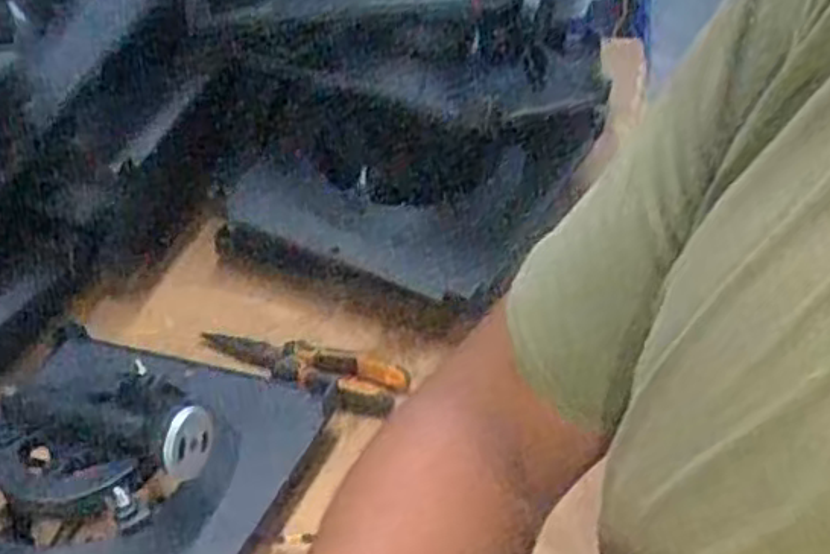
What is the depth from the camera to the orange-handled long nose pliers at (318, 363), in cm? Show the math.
Edges: (207, 345), (411, 377)
Real size across the line of sight ≈ 19.1 cm
Size in the image = √((411 − 207)² + (377 − 345)²) = 206 px
Focal length ≈ 910 px
Depth = focal length × real size ÷ size in the image = 910 × 19.1 ÷ 206 = 84.4 cm
